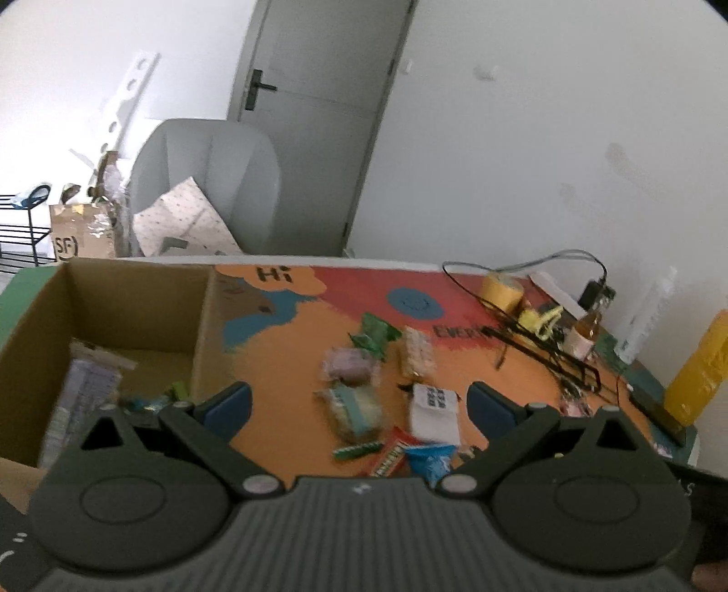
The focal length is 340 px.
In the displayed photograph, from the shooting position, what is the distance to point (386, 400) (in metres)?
0.342

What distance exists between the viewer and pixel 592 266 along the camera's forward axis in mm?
765

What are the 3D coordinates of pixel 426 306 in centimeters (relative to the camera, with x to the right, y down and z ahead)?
(10.6, 0.2, 54.0)

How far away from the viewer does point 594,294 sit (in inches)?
25.04

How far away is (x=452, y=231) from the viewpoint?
4.303ft

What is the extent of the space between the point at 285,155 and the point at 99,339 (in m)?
1.750

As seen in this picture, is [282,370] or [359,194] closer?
[282,370]

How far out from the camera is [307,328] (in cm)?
41.2

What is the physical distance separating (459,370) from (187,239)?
82.3 centimetres

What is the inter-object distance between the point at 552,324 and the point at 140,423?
0.597 metres

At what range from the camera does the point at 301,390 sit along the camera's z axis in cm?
32.5

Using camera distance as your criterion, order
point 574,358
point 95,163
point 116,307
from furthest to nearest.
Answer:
point 95,163 > point 574,358 > point 116,307

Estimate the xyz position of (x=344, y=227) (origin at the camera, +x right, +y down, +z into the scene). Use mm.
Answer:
(-107, -510, 2177)

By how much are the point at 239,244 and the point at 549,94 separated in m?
1.119

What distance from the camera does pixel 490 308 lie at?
0.586m

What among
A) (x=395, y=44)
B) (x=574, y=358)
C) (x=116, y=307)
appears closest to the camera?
(x=116, y=307)

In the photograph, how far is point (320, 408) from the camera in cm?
31.2

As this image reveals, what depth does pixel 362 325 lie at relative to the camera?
1.334 ft

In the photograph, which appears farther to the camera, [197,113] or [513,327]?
[197,113]

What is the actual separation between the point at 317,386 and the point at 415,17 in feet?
6.959

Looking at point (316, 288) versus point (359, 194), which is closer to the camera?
point (316, 288)

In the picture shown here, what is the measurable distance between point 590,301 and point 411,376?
564 mm

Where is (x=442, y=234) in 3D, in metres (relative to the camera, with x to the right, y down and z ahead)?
(0.342, -0.297, 1.372)
